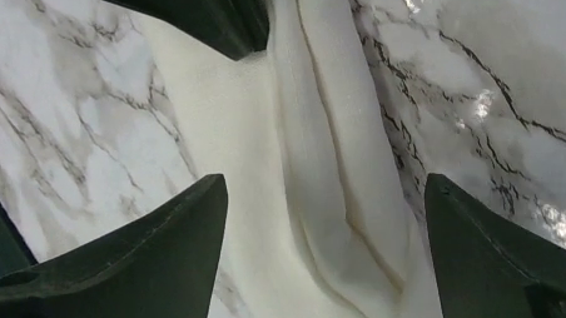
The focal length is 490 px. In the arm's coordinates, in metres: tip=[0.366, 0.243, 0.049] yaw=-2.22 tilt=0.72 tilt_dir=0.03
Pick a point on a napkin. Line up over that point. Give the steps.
Napkin: pixel (329, 233)
Spot straight below the gripper: (348, 167)
Error right in the picture ≈ -0.001 m
Error up in the picture ≈ -0.020 m
Picture right, in the arm's axes = (cos(yaw), sin(yaw)) = (cos(-2.22), sin(-2.22)) = (-0.605, -0.797)
Picture up, in the arm's axes = (-sin(yaw), cos(yaw)) = (0.797, -0.605)
Move = error right × picture right + error up × picture up = -0.001 × (-0.605, -0.797) + (-0.020) × (0.797, -0.605) = (-0.015, 0.013) m
Target = tip + move = (0.366, 0.243) + (-0.015, 0.013) = (0.351, 0.256) m
Length of the move = √((-0.015)² + 0.013²) = 0.01985 m
Lined up before the move (within 0.02 m)? 0.01985 < 0.02, so yes
